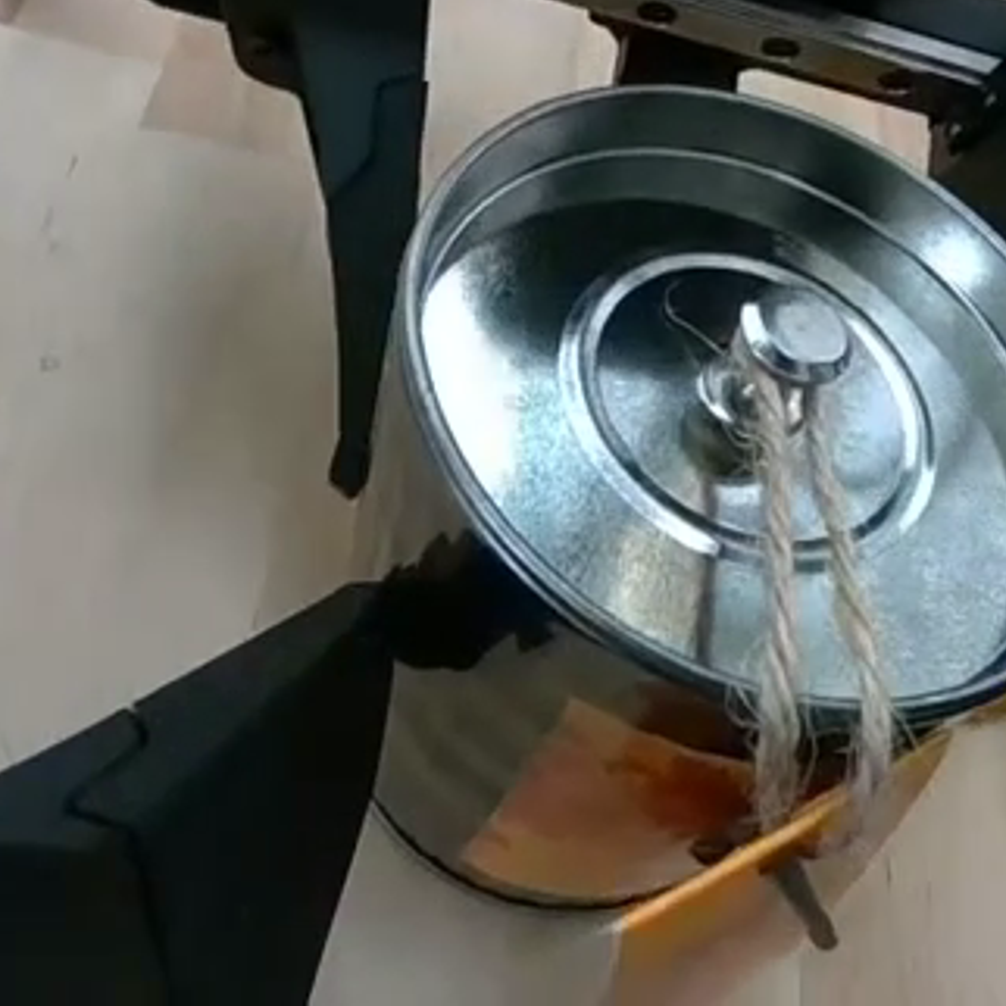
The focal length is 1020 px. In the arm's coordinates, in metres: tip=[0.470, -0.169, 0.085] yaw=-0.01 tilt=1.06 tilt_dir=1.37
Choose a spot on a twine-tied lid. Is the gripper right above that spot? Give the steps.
Twine-tied lid: at (742, 413)
Going straight down, the gripper lands at: (717, 627)
Gap right in the picture ≈ -0.003 m
Gap up in the picture ≈ 0.016 m
Picture right, in the arm's axes = (cos(yaw), sin(yaw)) = (cos(-0.01), sin(-0.01)) = (1.000, -0.010)
Picture up, in the arm's axes = (-sin(yaw), cos(yaw)) = (0.010, 1.000)
Move = gap right × picture right + gap up × picture up = -0.003 × (1.000, -0.010) + 0.016 × (0.010, 1.000) = (-0.003, 0.016) m
Target = tip + move = (0.470, -0.169) + (-0.003, 0.016) = (0.467, -0.153) m
Length of the move = √((-0.003)² + 0.016²) = 0.016 m
Lined up (within 0.02 m)? 0.016 < 0.02, so yes
